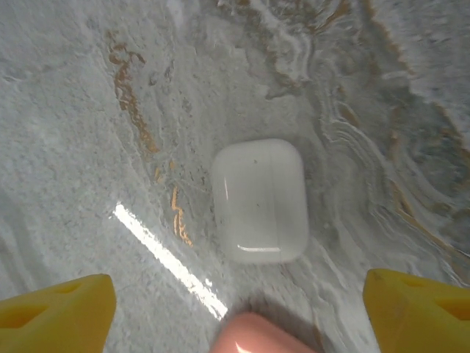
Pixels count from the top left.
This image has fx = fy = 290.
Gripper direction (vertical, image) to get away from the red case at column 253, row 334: up.
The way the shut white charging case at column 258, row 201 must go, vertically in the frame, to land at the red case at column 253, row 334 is down.
